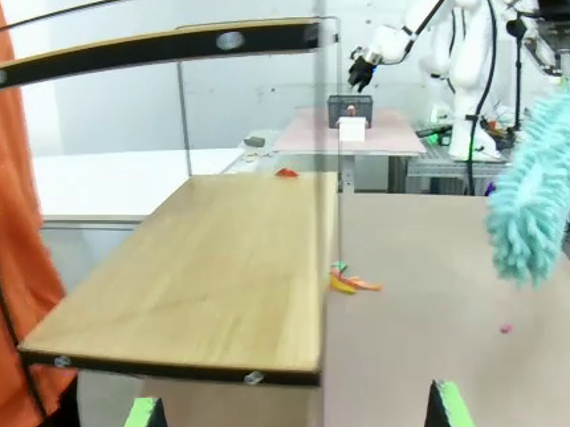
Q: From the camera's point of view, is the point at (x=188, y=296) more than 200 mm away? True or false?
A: True.
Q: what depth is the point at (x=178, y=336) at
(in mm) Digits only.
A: 292
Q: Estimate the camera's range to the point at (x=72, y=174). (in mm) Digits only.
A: 1384
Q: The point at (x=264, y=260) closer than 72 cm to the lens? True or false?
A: True.
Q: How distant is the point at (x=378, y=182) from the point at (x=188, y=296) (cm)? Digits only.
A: 275.3
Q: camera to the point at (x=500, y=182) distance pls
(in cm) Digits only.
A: 42.6
